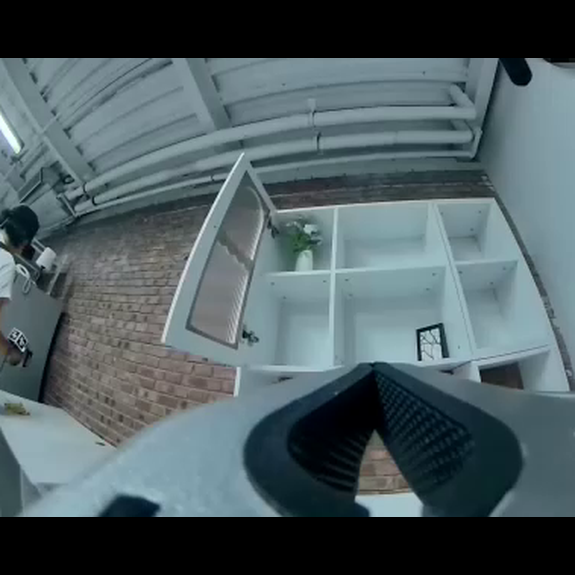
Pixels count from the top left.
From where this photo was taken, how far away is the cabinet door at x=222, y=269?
About 67.9 cm from the camera.
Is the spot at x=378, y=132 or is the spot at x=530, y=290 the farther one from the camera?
The spot at x=378, y=132 is farther.
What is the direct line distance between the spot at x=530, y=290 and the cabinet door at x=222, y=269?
Approximately 99.3 cm.
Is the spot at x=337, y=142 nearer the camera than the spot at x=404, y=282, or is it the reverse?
Closer: the spot at x=404, y=282
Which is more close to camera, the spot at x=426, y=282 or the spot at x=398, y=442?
The spot at x=398, y=442 is closer to the camera.
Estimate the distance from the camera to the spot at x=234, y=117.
154.8 cm or so.
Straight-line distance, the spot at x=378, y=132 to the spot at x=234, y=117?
Roughly 113.9 cm.
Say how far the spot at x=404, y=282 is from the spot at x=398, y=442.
They're about 78.9 cm apart.
